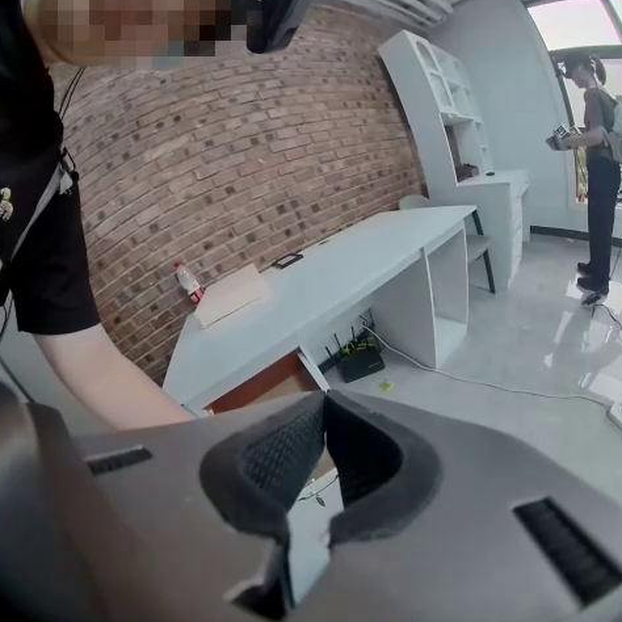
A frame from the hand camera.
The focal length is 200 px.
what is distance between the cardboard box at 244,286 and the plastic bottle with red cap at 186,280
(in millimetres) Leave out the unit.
344
